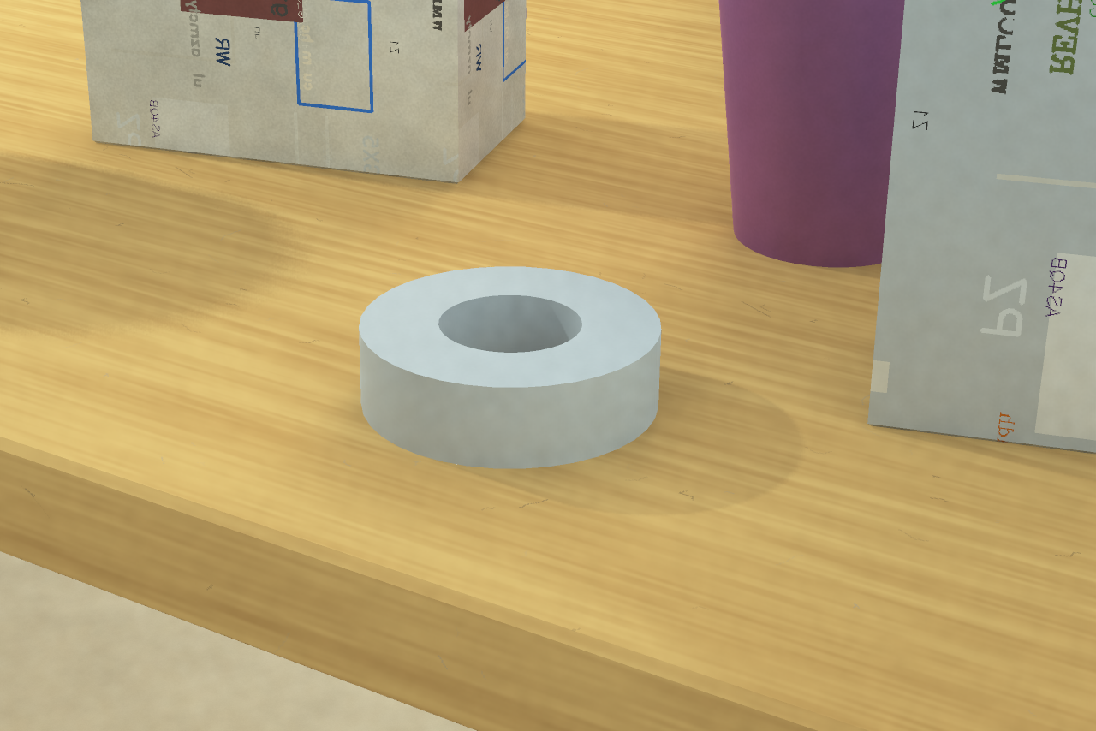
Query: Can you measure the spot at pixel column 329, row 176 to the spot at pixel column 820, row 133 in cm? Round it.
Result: around 16 cm
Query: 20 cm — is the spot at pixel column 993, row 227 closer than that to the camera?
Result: no
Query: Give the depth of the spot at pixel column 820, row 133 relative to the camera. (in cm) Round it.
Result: around 51 cm
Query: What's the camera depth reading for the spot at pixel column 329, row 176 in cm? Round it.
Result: around 59 cm
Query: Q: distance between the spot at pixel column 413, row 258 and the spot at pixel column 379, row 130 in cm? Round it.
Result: around 7 cm
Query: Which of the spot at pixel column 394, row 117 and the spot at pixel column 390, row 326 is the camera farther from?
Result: the spot at pixel column 394, row 117
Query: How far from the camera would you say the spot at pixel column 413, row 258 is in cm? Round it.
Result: around 53 cm
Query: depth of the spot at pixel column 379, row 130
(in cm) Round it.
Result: around 58 cm
